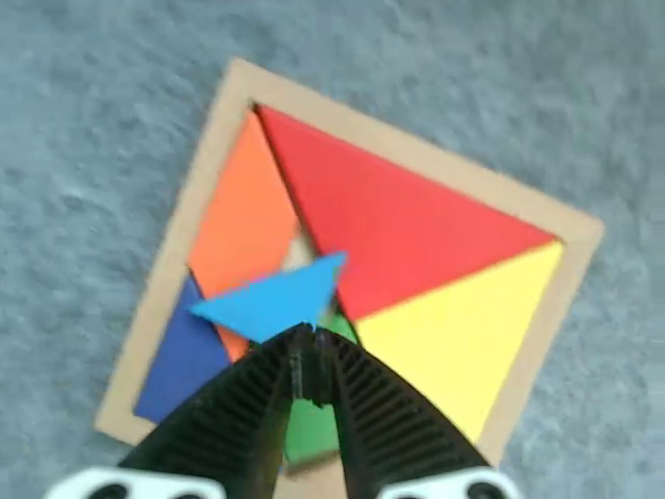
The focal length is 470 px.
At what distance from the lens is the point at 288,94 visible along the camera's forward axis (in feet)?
0.457

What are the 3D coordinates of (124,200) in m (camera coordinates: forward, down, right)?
(0.149, -0.016, -0.070)

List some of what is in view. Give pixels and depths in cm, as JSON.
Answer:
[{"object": "square wooden tray", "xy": [219, 129], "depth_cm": 14.1}, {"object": "yellow triangle", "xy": [457, 333], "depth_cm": 14.5}, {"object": "light blue triangle", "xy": [275, 296], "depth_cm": 14.2}, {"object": "red triangle", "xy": [395, 218], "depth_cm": 14.1}]

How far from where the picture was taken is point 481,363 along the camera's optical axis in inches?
5.77

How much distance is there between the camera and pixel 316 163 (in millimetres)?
139

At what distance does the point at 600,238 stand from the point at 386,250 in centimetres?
6.5

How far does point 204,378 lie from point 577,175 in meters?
0.134

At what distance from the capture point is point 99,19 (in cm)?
14.2

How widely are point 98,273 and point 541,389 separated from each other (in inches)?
5.91

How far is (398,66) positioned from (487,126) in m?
0.034

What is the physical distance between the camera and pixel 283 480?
150 millimetres

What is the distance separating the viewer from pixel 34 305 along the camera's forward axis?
151 millimetres

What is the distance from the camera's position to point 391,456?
0.082 m

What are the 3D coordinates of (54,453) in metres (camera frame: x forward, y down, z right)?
(0.156, 0.068, -0.097)

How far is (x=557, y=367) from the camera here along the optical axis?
0.157 meters
